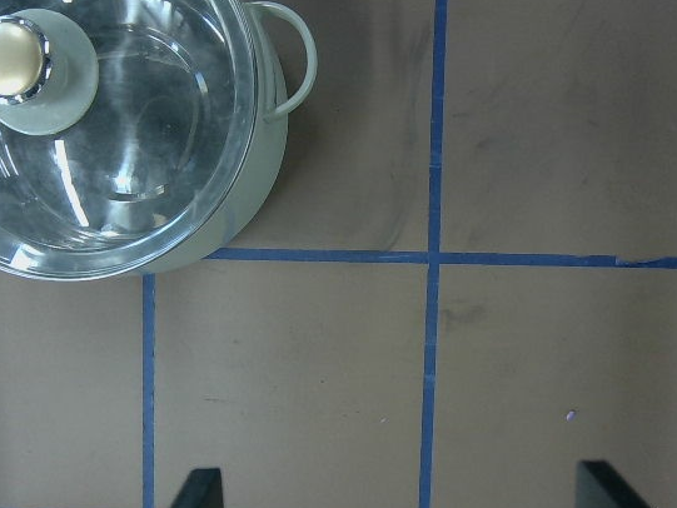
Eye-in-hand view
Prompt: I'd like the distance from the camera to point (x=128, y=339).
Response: Somewhere near 506 mm.

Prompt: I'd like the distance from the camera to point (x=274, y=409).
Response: Somewhere near 504 mm.

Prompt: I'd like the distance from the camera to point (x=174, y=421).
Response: Somewhere near 509 mm.

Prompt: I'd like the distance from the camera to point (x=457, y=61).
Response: Somewhere near 476 mm.

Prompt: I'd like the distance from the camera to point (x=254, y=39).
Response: Somewhere near 361 mm.

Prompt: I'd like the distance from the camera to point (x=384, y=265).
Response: Somewhere near 490 mm.

